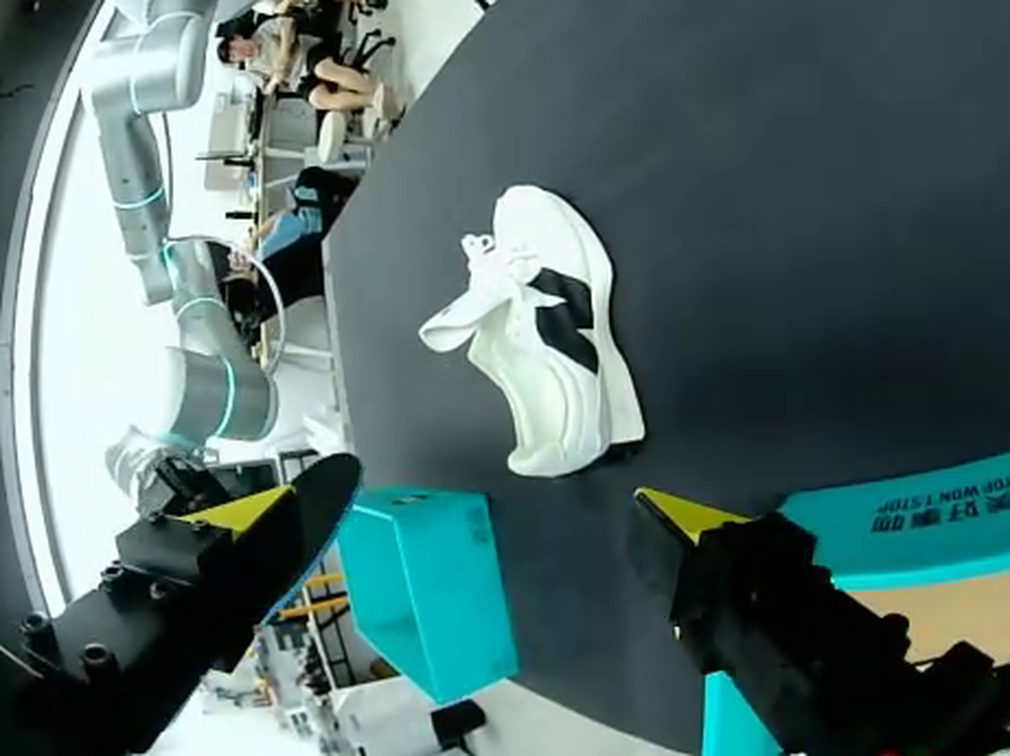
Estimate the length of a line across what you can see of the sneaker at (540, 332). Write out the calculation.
True span: about 24.3 cm
Endpoints: (474, 235), (617, 445)
Span in the image = sqrt((617 - 474)^2 + (445 - 235)^2) = 254 px
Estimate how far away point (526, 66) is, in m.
0.504
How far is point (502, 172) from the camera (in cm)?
56.0
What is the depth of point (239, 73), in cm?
345.1
